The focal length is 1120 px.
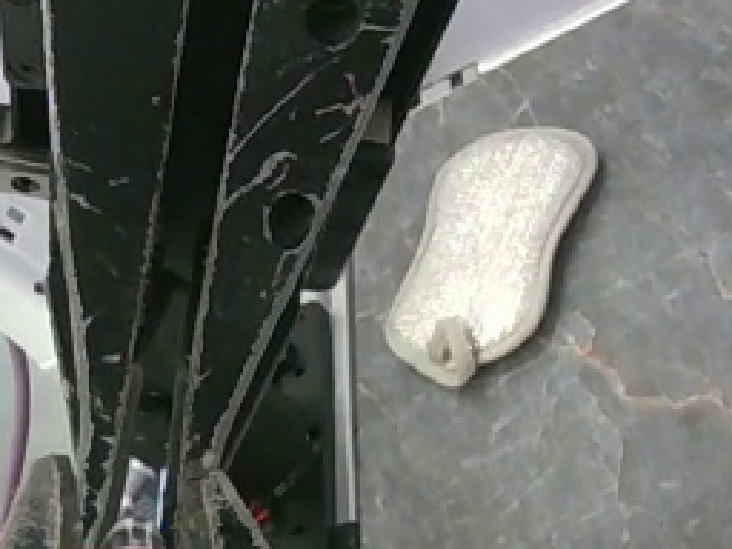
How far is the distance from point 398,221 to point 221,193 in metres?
0.498

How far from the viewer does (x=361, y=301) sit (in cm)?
64.4

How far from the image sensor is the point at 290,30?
6.15 inches

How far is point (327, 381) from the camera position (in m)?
0.608

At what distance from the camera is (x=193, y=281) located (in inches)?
7.04

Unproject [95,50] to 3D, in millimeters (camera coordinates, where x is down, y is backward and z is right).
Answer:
(-32, -157, -38)

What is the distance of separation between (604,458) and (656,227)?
12.5 centimetres

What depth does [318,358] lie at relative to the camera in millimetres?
619

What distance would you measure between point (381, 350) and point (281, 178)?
0.448 meters

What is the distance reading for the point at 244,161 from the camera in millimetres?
167

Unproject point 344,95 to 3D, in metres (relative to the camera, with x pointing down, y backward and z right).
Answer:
(-0.025, -0.163, -0.004)

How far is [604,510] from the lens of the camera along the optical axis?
490 mm

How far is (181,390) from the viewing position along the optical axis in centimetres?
17.9

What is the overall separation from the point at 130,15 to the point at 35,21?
2.9cm

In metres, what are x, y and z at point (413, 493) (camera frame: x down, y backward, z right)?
(0.106, -0.546, 0.021)

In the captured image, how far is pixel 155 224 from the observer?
0.569 ft

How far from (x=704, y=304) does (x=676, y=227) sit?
5.0cm
